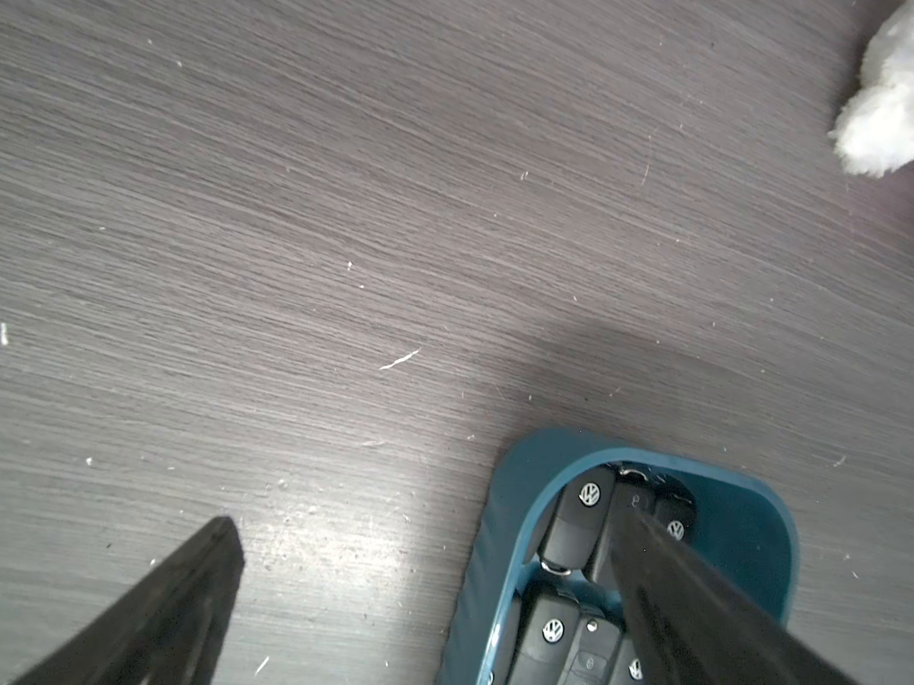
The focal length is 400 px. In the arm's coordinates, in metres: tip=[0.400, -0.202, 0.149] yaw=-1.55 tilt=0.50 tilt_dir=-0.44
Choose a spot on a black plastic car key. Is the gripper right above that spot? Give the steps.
Black plastic car key: pixel (673, 512)
Going straight down, the gripper lands at: (366, 405)
Error right in the picture ≈ 0.177 m
Error up in the picture ≈ -0.064 m
Picture right, in the arm's axes = (cos(yaw), sin(yaw)) = (cos(-1.55), sin(-1.55)) = (0.021, -1.000)
Picture up, in the arm's axes = (-sin(yaw), cos(yaw)) = (1.000, 0.021)
Move = error right × picture right + error up × picture up = 0.177 × (0.021, -1.000) + (-0.064) × (1.000, 0.021) = (-0.060, -0.178) m
New position = tip + move = (0.400, -0.202) + (-0.060, -0.178) = (0.340, -0.380) m
Length of the move = √((-0.060)² + (-0.178)²) = 0.188 m
Lined up (within 0.02 m)? 0.188 ≥ 0.02, so no
